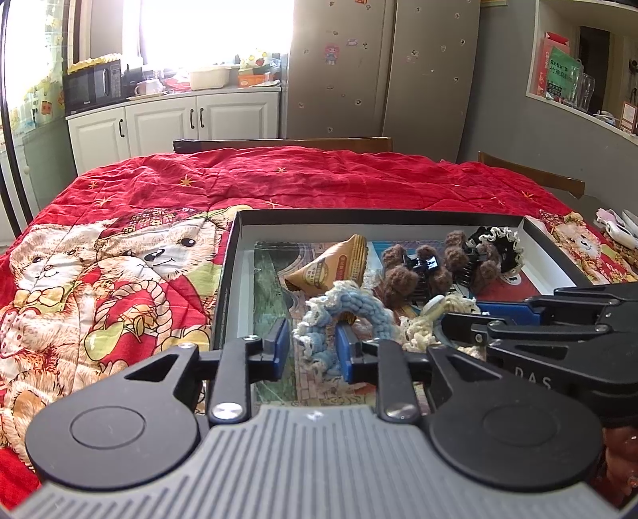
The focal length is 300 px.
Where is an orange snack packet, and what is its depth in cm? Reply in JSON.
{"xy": [344, 260], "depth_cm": 18.9}
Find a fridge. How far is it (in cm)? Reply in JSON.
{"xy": [373, 67], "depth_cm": 110.9}
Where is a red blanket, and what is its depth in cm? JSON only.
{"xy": [111, 278], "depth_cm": 21.7}
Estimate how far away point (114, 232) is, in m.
0.270
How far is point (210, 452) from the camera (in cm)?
4.5
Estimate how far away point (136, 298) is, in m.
0.202
